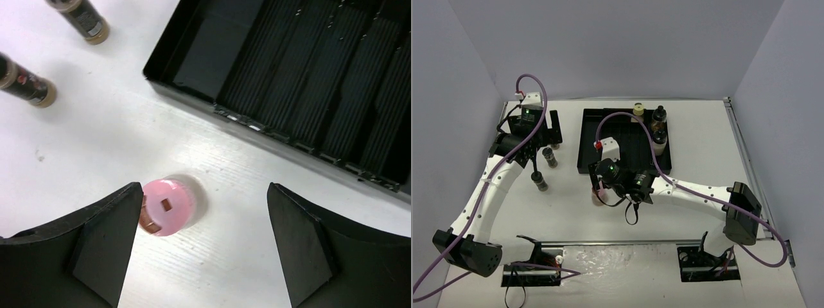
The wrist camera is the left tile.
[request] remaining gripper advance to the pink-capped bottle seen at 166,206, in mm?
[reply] 20 mm
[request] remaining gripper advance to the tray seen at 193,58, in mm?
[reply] 224 mm
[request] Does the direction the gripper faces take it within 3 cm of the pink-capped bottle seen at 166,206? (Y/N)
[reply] N
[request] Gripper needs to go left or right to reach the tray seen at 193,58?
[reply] left
